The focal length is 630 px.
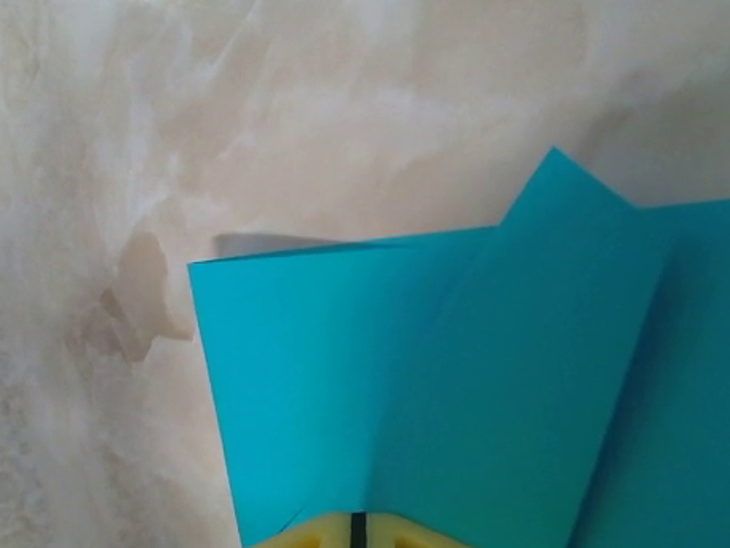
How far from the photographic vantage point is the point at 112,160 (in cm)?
14.4

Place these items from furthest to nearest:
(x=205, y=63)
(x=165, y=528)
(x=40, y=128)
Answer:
(x=40, y=128) → (x=165, y=528) → (x=205, y=63)

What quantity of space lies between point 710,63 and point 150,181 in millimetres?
107

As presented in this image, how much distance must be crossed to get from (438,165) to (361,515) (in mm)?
49

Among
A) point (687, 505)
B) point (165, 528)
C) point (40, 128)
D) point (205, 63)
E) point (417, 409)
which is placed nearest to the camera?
point (687, 505)

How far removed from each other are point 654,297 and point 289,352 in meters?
0.058

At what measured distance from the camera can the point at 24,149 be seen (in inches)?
7.43

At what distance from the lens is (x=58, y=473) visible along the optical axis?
0.212 meters

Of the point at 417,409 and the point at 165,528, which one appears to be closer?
the point at 417,409

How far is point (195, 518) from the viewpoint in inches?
5.49

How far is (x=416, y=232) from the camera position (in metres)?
0.081

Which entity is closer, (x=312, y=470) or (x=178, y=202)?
(x=312, y=470)

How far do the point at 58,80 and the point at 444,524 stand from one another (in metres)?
0.145

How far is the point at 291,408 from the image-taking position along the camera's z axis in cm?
10.3

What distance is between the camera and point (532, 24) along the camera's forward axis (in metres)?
0.066

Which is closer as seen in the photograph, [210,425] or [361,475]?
[361,475]

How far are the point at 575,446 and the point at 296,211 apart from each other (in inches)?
2.12

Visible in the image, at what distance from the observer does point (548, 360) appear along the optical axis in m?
0.069

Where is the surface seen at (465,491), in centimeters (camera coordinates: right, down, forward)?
(1.3, 2.8, 7.8)

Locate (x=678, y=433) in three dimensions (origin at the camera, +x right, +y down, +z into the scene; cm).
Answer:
(3.1, 1.6, 6.1)

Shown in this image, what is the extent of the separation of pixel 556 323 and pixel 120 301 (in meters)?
0.117

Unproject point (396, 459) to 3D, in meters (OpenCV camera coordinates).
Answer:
(0.004, 0.026, 0.086)

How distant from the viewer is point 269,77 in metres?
0.099
